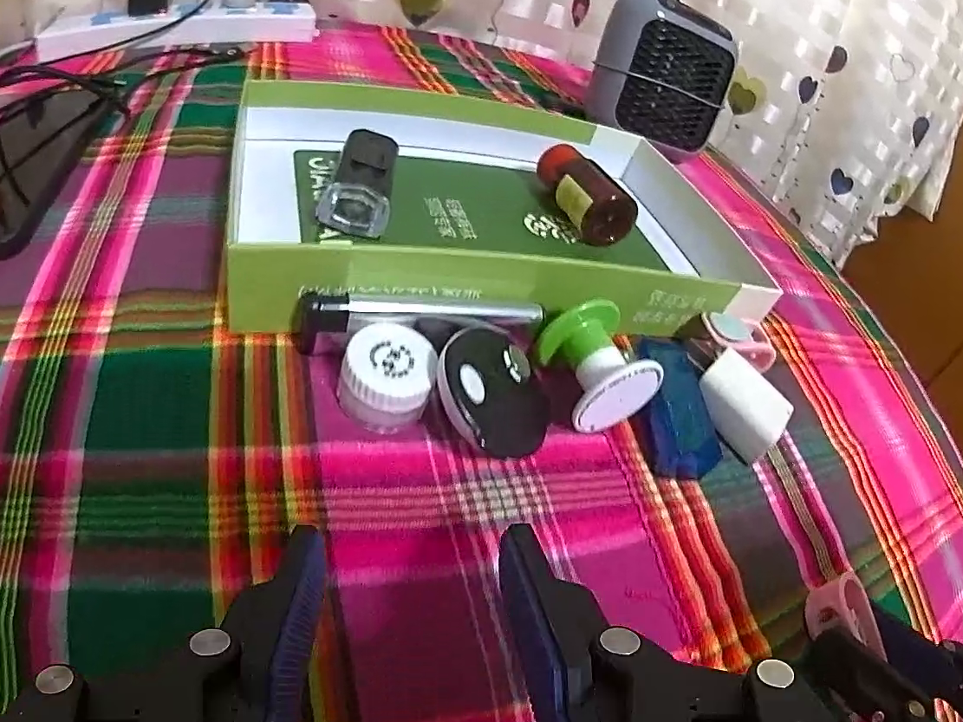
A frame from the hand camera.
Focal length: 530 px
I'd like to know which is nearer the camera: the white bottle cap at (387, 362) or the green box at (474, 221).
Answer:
The white bottle cap is closer to the camera.
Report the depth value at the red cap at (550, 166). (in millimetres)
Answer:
Depth: 246 mm.
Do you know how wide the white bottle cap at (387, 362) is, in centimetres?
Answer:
The white bottle cap at (387, 362): about 2.5 cm.
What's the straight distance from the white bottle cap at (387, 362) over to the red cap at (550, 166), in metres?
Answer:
Around 0.167 m.
